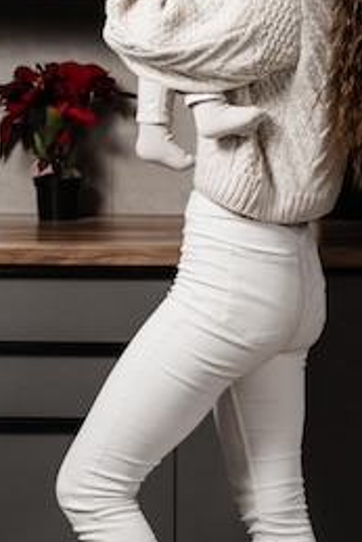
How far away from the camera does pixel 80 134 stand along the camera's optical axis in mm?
3486

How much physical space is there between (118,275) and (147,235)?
0.20m

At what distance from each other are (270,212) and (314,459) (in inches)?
29.5

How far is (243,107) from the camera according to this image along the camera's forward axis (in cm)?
222

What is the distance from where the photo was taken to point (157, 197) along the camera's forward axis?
349 cm

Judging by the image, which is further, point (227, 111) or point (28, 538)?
point (28, 538)

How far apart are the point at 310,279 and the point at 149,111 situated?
1.27ft

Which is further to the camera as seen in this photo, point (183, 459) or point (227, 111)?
point (183, 459)

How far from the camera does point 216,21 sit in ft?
7.09

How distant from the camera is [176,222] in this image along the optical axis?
3311mm

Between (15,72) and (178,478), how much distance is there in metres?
1.00

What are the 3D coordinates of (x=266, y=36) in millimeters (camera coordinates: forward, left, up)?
(2183, -128, 349)

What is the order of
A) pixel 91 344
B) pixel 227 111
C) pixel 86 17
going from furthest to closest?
pixel 86 17, pixel 91 344, pixel 227 111

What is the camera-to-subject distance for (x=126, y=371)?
235 cm

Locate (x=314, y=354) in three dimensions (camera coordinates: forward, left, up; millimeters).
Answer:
(2874, -259, -161)

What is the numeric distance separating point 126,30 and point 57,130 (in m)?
1.12

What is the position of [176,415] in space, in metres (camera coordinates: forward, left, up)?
(2.36, 0.01, -0.23)

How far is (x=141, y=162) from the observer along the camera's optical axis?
3.48m

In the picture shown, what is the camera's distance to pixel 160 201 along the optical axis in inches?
137

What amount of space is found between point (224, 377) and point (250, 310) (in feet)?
0.40

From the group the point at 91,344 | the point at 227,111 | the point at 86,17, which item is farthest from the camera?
the point at 86,17

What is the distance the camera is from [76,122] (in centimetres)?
336
